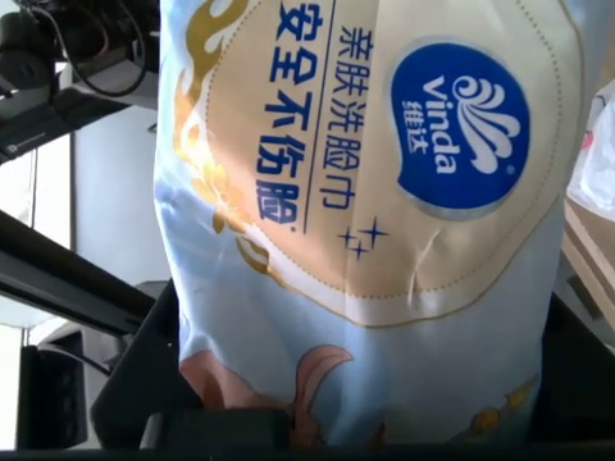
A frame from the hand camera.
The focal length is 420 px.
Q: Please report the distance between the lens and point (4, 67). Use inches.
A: About 18.3 inches.
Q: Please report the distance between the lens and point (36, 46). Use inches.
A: About 18.4 inches.
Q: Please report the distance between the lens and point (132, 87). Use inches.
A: About 19.8 inches.
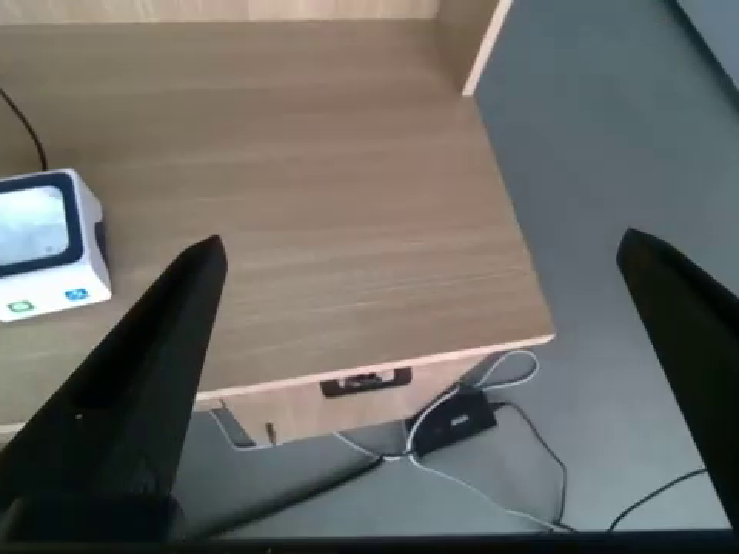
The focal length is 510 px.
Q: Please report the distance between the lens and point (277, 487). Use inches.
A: About 43.8 inches.
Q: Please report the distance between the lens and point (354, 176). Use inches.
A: About 22.8 inches.
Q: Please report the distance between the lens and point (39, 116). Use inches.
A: About 20.8 inches.
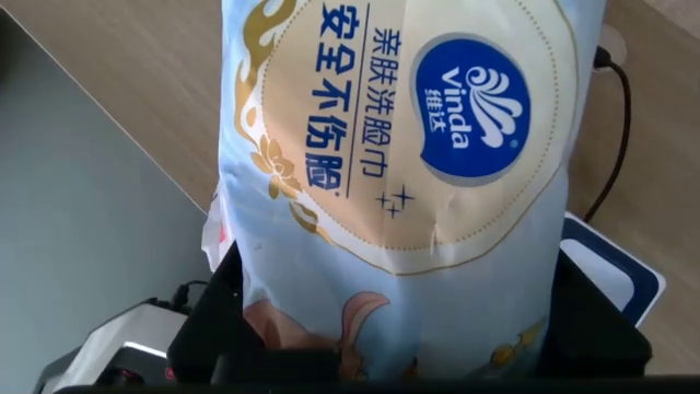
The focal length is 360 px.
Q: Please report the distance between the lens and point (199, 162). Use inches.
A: About 12.4 inches.
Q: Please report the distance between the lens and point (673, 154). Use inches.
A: About 12.2 inches.
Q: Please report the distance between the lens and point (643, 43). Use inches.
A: About 13.0 inches.
